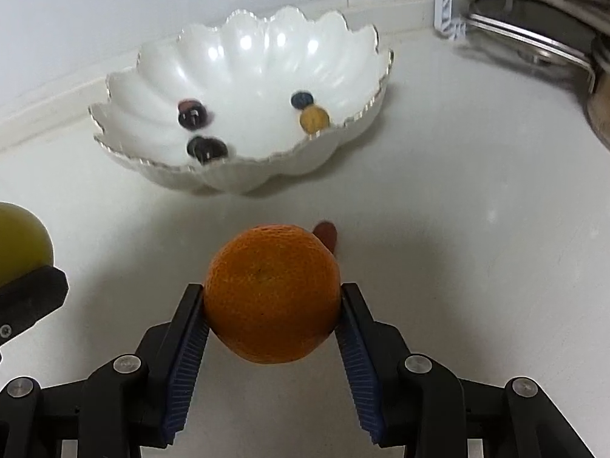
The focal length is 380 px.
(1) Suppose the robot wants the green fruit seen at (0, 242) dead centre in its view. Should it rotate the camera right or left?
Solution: Left.
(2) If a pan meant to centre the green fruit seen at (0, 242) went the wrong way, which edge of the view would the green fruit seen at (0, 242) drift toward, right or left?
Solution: Left.
